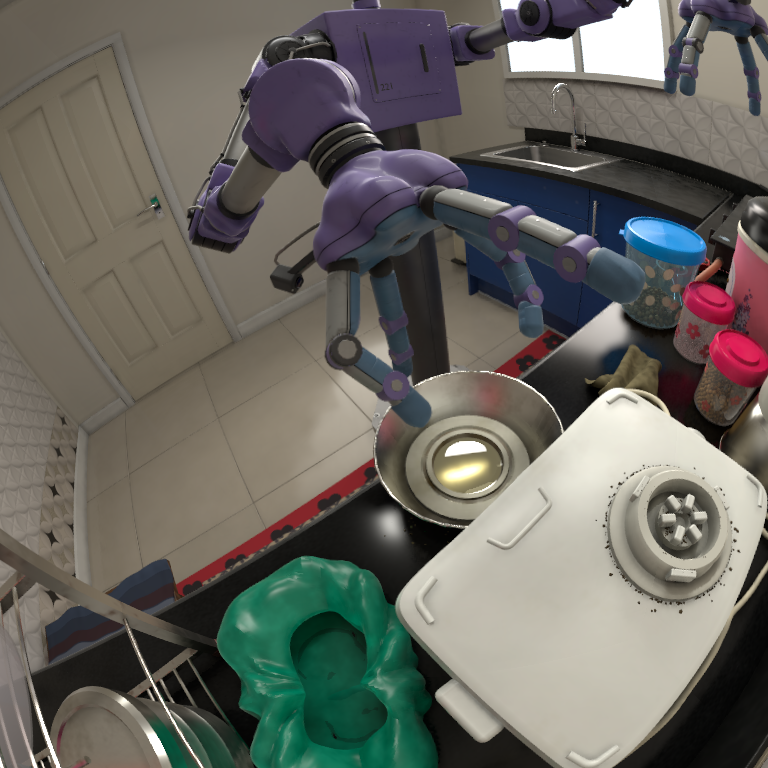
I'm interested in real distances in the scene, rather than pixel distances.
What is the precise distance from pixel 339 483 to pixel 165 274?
1534 millimetres

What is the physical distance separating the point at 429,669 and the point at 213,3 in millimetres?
2564

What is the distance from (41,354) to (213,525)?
4.979ft

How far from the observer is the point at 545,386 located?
455 mm

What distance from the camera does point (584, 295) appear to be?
1.426 m

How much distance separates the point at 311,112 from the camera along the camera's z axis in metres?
0.234

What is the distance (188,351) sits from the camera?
2.143m

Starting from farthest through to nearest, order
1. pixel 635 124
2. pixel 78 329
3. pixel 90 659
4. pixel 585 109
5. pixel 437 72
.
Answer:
pixel 78 329
pixel 585 109
pixel 635 124
pixel 437 72
pixel 90 659

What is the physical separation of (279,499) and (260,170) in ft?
4.219

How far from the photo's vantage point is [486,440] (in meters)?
0.385

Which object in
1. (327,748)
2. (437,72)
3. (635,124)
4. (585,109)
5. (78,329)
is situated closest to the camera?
(327,748)

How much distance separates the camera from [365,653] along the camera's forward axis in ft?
0.894

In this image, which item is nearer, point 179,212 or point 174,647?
point 174,647

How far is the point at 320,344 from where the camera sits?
6.818 feet

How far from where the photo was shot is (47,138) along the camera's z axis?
103.0 cm

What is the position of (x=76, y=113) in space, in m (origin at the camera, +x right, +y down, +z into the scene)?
(-1.530, -1.346, 1.057)

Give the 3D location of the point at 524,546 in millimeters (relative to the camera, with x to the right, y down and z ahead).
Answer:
(84, 98, 200)

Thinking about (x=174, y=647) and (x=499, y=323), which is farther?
(x=499, y=323)

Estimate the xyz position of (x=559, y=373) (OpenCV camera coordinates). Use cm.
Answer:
(23.5, -1.4, 46.5)

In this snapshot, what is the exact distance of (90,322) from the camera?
5.474 ft

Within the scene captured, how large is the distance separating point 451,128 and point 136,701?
2.900 meters

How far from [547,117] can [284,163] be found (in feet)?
6.561
